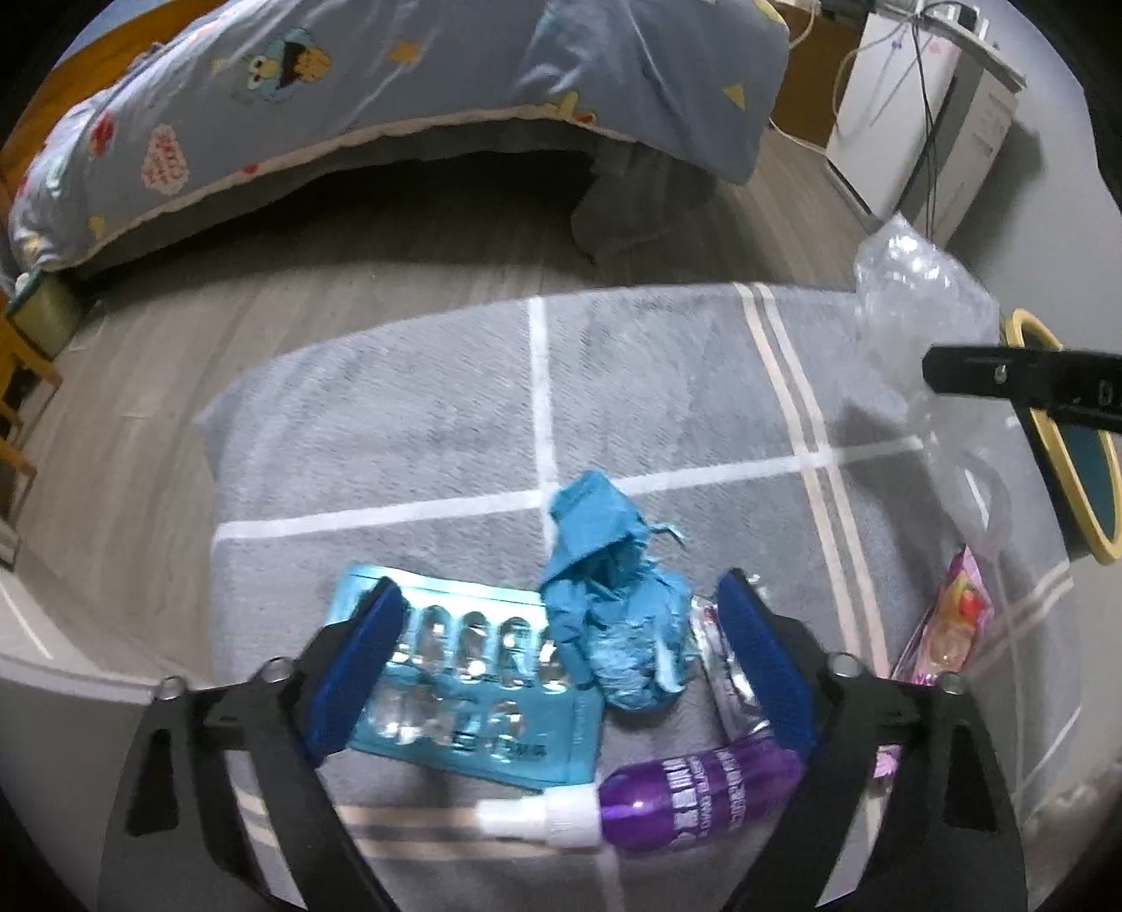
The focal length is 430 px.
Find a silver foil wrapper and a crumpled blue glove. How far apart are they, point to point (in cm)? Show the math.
Silver foil wrapper: at (714, 653), depth ≈ 13.8 cm
Crumpled blue glove: at (609, 604), depth ≈ 12.3 cm
Gap in the image plane ≈ 4.9 cm
Depth gap = 13.8 − 12.3 = 1.5 cm
Total distance = √(gap in the image plane² + depth gap²) = √(4.9² + 1.5²) = 5.1 cm
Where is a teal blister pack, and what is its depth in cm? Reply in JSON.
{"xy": [463, 681], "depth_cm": 12.4}
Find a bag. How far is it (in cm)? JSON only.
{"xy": [911, 295], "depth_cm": 11.1}
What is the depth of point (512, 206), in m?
0.629
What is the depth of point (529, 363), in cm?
19.0
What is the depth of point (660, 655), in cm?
11.3
